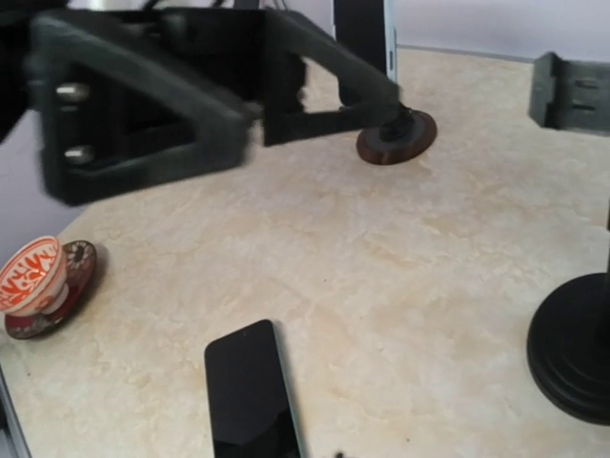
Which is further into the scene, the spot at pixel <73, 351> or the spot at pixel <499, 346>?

The spot at pixel <73, 351>.

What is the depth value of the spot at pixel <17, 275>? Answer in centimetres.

Approx. 58.5 centimeters.

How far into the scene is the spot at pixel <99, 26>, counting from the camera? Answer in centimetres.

Approx. 13.6 centimeters.

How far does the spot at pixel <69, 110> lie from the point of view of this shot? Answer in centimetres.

Approx. 14.3 centimeters.

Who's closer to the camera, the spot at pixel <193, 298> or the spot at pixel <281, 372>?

The spot at pixel <281, 372>.

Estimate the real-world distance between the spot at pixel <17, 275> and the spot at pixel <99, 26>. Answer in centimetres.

Approx. 55.9 centimeters.

